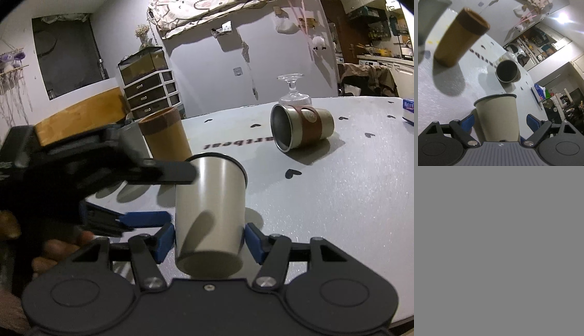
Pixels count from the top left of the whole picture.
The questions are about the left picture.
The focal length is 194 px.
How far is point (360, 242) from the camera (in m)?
0.133
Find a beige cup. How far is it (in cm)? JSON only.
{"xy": [211, 214], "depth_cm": 11.8}
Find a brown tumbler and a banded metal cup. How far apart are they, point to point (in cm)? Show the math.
Brown tumbler: at (166, 137), depth ~ 29.2 cm
Banded metal cup: at (302, 129), depth ~ 26.8 cm
Difference in the image plane ~ 21.0 cm
Depth difference = 29.2 - 26.8 = 2.4 cm
Total distance = sqrt(difference in the image plane**2 + depth difference**2) = sqrt(21.0**2 + 2.4**2) = 21.1 cm
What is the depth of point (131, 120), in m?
1.321
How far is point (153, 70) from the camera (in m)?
1.074
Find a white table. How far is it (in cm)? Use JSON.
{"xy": [336, 206], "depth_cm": 18.0}
